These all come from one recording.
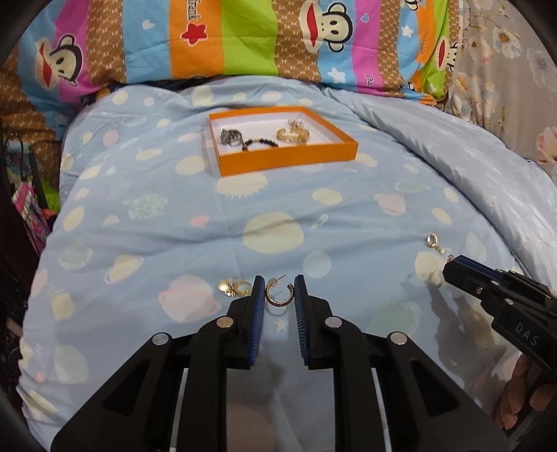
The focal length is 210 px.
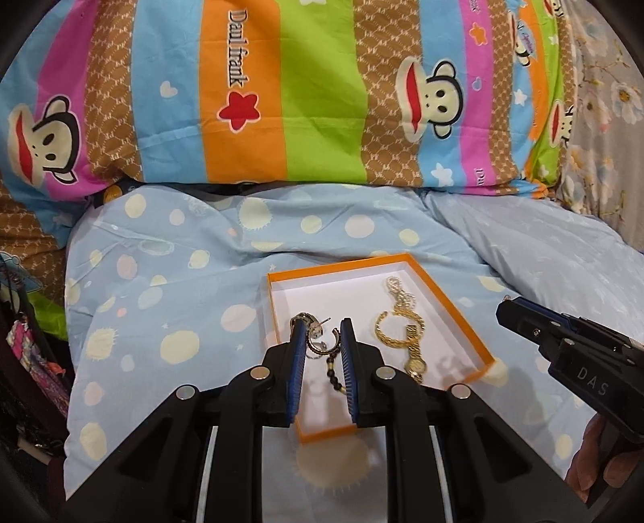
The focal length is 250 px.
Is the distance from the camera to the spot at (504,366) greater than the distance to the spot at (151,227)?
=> No
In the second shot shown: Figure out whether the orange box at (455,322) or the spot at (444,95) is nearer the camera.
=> The orange box at (455,322)
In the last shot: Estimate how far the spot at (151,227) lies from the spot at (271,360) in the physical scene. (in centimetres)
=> 39.9 centimetres
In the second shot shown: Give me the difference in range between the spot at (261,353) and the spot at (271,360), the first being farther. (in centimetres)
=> 15.4 centimetres
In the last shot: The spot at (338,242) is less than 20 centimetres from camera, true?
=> No
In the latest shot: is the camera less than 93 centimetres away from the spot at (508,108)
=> Yes
